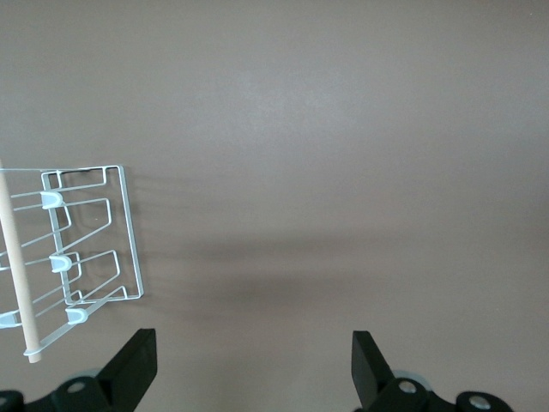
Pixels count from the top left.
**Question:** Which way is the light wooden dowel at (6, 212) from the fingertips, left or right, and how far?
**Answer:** Left by 12.0 inches

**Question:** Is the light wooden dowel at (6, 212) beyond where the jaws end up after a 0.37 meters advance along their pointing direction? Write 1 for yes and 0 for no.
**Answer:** 0

